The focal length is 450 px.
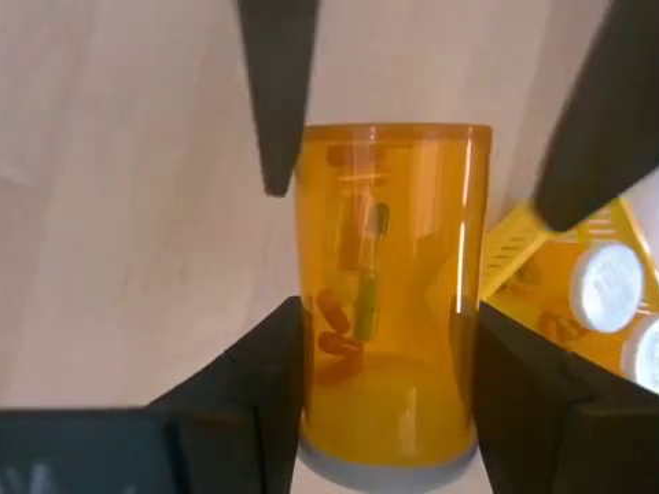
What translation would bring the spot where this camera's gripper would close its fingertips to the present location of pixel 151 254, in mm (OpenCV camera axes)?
(-89, -15, 90)

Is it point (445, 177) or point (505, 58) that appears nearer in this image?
point (445, 177)

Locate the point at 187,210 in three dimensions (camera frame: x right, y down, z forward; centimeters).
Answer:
(-6.5, -1.7, 20.2)

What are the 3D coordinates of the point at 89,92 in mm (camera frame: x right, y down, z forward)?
(-100, -64, 183)

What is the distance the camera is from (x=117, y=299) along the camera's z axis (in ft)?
0.644

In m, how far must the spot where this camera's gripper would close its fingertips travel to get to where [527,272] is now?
0.191

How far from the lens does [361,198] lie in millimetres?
82

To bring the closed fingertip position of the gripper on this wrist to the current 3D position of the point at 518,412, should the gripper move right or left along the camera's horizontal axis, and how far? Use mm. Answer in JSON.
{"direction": "right", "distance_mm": 19}

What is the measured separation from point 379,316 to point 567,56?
0.872 feet

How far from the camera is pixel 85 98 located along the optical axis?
183mm

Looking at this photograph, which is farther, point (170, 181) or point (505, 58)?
point (505, 58)

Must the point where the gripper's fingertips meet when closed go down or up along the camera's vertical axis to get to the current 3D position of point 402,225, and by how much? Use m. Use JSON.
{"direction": "up", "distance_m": 0.022}

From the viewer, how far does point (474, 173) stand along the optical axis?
0.084 m

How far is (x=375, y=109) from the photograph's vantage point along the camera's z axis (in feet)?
0.755

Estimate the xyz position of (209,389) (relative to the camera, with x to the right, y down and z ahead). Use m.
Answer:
(-0.017, 0.020, 0.061)

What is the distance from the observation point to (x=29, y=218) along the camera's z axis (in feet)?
0.592

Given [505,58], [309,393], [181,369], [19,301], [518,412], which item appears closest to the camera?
[518,412]

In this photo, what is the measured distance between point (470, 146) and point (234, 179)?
0.475 ft

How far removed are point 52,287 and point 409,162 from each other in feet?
0.566

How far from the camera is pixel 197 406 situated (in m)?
0.057

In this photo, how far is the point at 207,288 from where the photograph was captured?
0.689ft

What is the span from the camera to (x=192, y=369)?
0.697 ft

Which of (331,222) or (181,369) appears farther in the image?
(181,369)

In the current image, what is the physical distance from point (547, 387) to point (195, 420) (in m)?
0.046

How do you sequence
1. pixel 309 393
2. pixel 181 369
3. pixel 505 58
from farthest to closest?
pixel 505 58 → pixel 181 369 → pixel 309 393

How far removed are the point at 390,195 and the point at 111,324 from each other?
0.164m
